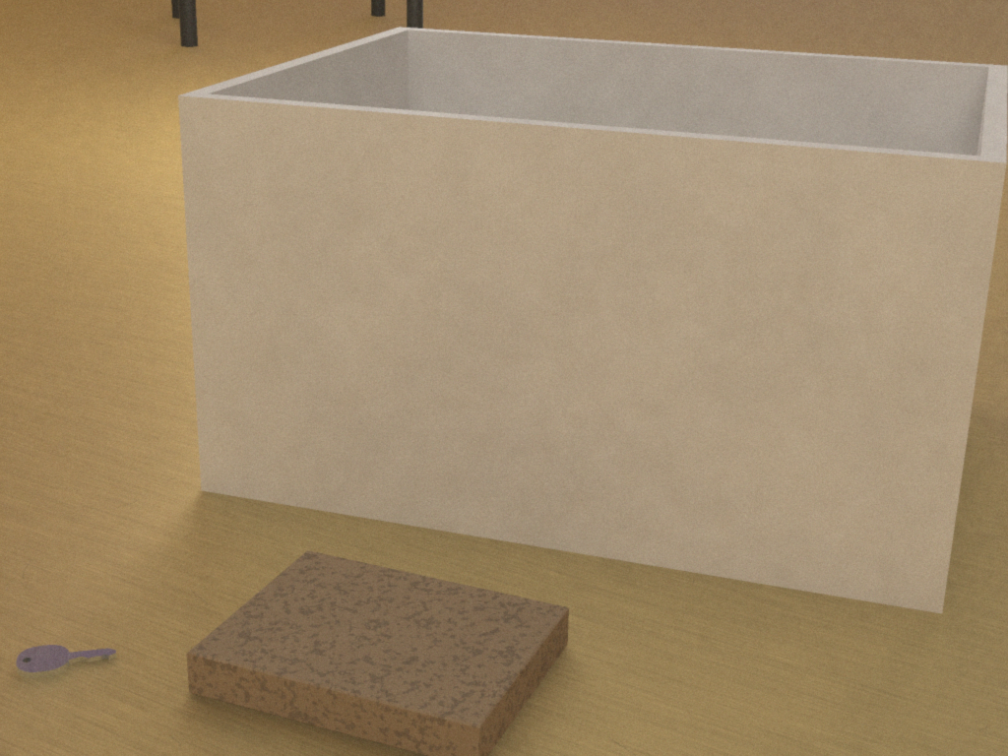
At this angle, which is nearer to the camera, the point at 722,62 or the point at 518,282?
the point at 518,282

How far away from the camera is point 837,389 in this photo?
2.243 ft

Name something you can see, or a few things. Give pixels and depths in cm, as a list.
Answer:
- box [383, 655]: 62.1 cm

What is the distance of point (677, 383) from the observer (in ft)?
2.322

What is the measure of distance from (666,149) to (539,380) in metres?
0.134

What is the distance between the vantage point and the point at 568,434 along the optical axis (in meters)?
0.735

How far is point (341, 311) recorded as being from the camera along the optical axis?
2.467 feet

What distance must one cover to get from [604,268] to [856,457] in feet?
0.489

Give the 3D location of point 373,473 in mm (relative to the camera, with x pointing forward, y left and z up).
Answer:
(779, 69, -51)

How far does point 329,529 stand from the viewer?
776 mm

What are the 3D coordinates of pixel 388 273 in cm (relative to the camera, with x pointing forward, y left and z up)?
(73.6, 5.8, 5.3)

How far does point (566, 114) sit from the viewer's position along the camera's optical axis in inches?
38.59

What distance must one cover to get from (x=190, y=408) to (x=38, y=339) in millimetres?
184

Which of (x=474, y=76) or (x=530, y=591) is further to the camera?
(x=474, y=76)

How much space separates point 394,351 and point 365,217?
71mm

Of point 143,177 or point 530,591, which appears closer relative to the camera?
point 530,591

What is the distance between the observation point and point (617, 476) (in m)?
0.734

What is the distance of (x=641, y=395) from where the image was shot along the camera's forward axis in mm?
716
